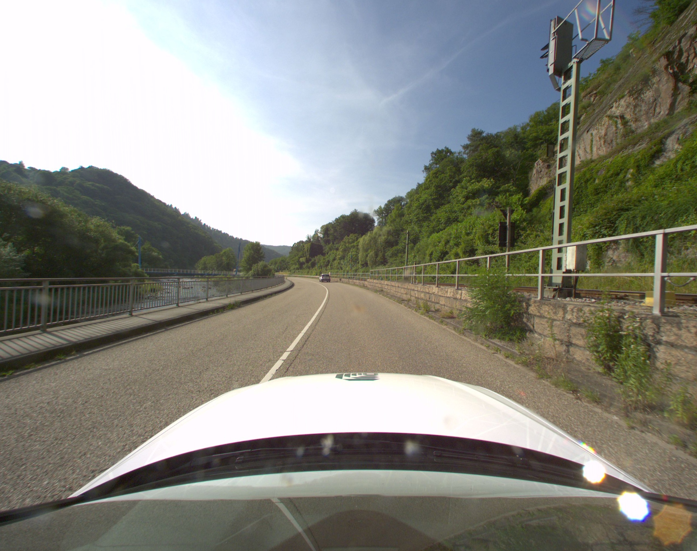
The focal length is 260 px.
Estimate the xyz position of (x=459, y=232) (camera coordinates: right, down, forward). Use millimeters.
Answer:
(12715, -4861, 31161)

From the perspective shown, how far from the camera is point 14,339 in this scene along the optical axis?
17.1ft

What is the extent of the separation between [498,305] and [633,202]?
1188cm

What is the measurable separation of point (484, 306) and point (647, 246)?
10147mm

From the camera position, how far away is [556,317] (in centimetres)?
466

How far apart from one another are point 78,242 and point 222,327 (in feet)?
177

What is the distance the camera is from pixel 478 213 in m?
32.9

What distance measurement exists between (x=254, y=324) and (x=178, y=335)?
199 centimetres

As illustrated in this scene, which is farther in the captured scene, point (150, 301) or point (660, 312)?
point (150, 301)

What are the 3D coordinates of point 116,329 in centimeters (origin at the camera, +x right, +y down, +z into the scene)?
(-577, 134, 635)

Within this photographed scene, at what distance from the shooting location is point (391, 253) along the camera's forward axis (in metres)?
53.9

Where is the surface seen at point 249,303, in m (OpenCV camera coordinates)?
(-5.71, 1.61, 14.30)

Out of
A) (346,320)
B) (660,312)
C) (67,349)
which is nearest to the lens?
(660,312)

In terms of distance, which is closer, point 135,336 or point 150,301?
point 135,336

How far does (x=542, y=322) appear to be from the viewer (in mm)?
4913

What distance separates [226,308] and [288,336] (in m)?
6.60

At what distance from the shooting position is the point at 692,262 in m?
9.52

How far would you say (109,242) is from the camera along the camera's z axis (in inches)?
2177

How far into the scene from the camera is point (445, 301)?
31.7 ft

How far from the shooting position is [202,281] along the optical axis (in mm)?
12750

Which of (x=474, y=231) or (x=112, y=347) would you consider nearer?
(x=112, y=347)

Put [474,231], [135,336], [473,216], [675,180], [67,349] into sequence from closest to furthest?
1. [67,349]
2. [135,336]
3. [675,180]
4. [474,231]
5. [473,216]

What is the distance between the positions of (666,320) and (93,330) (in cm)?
1033
